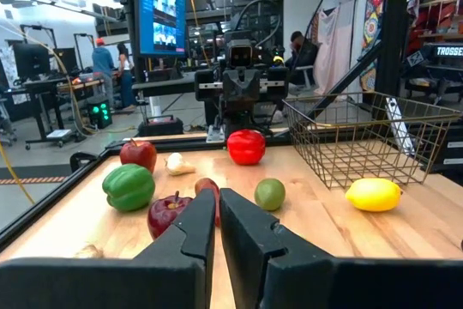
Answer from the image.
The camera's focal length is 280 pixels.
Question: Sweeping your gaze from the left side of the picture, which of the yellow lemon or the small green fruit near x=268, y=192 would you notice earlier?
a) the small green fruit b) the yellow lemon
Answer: a)

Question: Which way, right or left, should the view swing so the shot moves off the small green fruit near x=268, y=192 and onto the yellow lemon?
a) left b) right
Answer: b)

